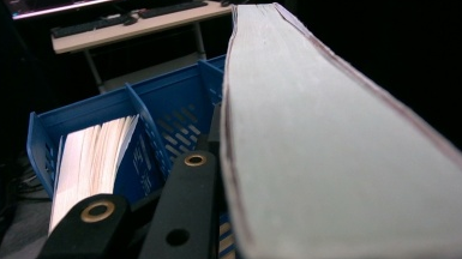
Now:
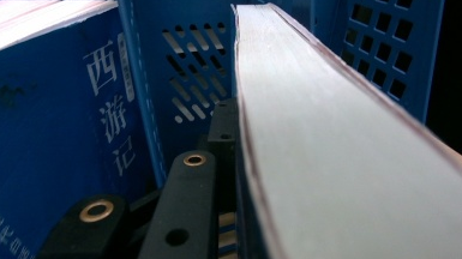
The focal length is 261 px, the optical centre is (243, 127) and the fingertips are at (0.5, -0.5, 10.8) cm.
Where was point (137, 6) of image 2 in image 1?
[147, 105]
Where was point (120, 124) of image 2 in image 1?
[149, 185]
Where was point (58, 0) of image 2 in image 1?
[98, 125]
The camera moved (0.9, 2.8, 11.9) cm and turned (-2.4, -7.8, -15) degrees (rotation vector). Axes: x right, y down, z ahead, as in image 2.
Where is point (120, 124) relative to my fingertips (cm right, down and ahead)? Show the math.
Match in image 1: (149, 185)
Lens distortion: small
With the camera's turn undone = (149, 185) rotated by (2.4, 7.8, 15) degrees = (178, 151)
Shift in x = 178 - 120 = 58 px
Pixels from centre = 178 - 243 = -65 px
Depth = (focal length × move right - pixels from centre × move ahead) / shift = (261 × 0.9 - (-65) × 11.9) / 58 = (234.9 - (-773.5)) / 58 = 1008.4 / 58 = 17.4 cm
Right of the camera = (x - centre x) × depth / focal length = (120 - 243) × 17.4 / 261 = -8.2 cm
Down from the camera = (y - centre y) × depth / focal length = (124 - 127) × 17.4 / 261 = -0.2 cm
Offset = (right, down, depth) - fingertips = (-8.2, -0.2, 17.4) - (0.5, -0.5, 10.8) = (-8.7, 0.3, 6.6) cm
Between the fingers? no
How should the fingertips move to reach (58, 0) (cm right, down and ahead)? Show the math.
Match in image 1: (98, 125)
Lens distortion: small
With the camera's turn undone = (98, 125) rotated by (2.4, 7.8, 15) degrees = (147, 84)
Shift in x = 147 - 58 = 89 px
Pixels from centre = 147 - 243 = -96 px
Depth = (focal length × move right - pixels from centre × move ahead) / shift = (261 × 0.9 - (-96) × 11.9) / 89 = (234.9 - (-1142.4)) / 89 = 1377.3 / 89 = 15.5 cm
Right of the camera = (x - centre x) × depth / focal length = (58 - 243) × 15.5 / 261 = -11.0 cm
Down from the camera = (y - centre y) × depth / focal length = (0 - 127) × 15.5 / 261 = -7.5 cm
Offset = (right, down, depth) - fingertips = (-11.0, -7.5, 15.5) - (0.5, -0.5, 10.8) = (-11.5, -7.0, 4.7) cm
Between the fingers? no
